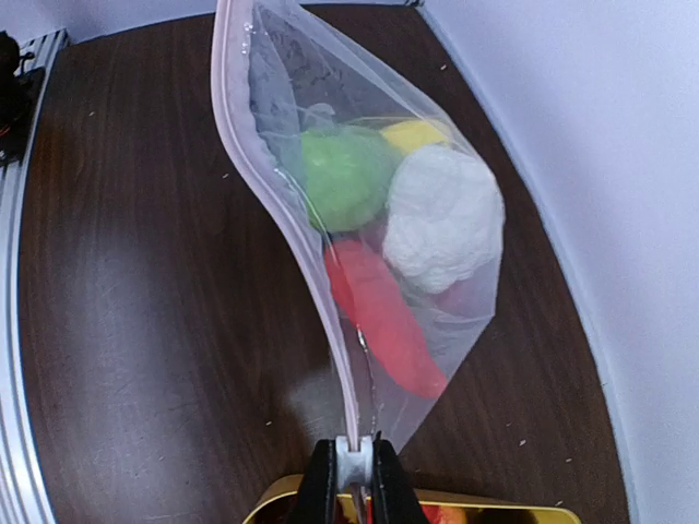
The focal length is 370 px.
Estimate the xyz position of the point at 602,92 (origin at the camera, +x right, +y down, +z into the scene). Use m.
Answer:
(0.318, -0.215, 0.369)

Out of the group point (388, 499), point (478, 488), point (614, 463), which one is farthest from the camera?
point (614, 463)

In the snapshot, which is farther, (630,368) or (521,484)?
(630,368)

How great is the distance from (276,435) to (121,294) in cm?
22.0

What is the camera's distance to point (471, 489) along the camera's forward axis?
34.4 centimetres

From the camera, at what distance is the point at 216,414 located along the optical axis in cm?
32.5

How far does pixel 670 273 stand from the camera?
33.5 centimetres

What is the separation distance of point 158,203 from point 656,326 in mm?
633

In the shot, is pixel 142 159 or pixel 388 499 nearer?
pixel 388 499

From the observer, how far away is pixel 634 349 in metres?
0.397

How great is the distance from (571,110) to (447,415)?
1.405ft

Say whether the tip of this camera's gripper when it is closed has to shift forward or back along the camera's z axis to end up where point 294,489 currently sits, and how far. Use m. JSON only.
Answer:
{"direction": "forward", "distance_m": 0.134}

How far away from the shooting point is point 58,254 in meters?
0.338

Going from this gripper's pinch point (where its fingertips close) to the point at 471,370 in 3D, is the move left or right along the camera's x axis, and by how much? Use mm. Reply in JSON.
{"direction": "right", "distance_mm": 130}

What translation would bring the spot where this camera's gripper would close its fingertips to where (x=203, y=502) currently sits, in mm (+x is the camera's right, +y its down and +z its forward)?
(-150, 185, 197)

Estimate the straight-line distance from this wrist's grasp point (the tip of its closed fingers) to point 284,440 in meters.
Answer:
0.277

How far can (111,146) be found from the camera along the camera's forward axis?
39.9 cm

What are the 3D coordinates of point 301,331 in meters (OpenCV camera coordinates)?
(-0.054, 0.073, 0.372)

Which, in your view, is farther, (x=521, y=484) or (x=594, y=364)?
(x=594, y=364)

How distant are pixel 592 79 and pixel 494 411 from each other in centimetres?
43.7

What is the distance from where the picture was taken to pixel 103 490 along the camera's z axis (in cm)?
26.6

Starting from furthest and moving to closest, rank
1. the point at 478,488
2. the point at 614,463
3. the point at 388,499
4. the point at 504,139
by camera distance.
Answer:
the point at 504,139
the point at 614,463
the point at 478,488
the point at 388,499

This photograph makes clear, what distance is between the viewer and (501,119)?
55.2 cm

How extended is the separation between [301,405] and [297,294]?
0.378 feet

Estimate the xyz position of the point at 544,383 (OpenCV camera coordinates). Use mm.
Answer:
(237, 155, 405)

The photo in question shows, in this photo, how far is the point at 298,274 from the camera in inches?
15.42

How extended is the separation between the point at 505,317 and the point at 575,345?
12.4cm
